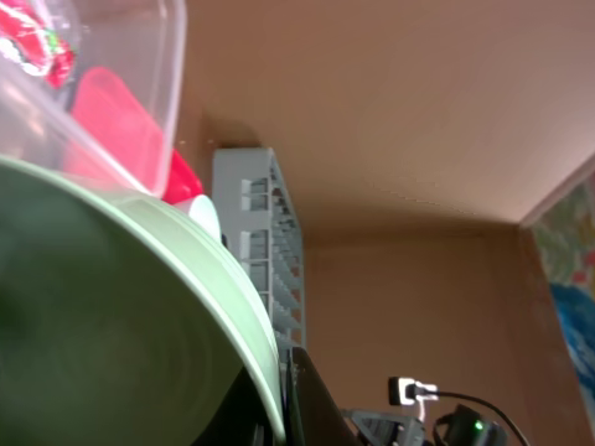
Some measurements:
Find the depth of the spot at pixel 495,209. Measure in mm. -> 1007 mm
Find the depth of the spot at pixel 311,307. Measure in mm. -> 1194 mm
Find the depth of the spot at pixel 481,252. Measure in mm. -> 1115 mm
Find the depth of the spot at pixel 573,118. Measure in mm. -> 689 mm
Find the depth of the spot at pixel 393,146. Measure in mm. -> 771 mm
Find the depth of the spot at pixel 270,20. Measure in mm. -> 517 mm
